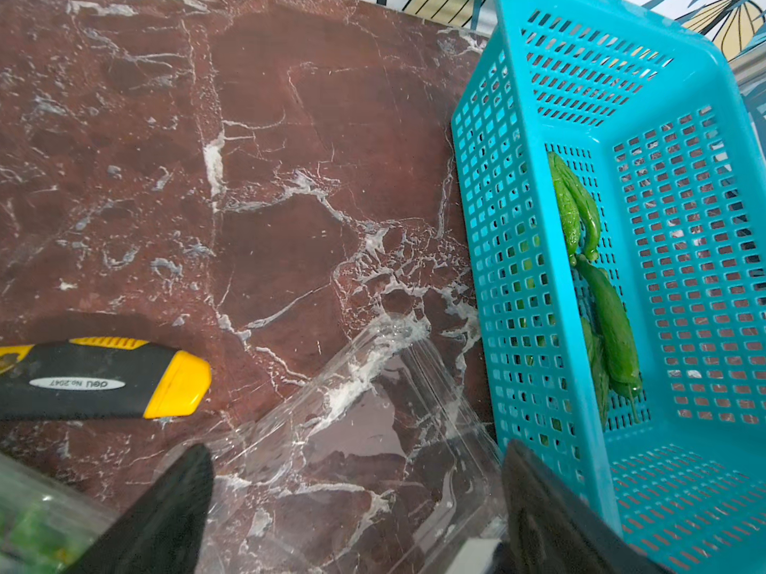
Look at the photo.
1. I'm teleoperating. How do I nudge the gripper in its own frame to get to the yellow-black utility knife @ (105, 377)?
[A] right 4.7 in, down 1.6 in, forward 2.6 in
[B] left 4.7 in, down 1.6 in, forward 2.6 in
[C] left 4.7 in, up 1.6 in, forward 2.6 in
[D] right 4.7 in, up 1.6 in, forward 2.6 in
B
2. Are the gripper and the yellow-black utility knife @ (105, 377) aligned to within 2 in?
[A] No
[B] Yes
A
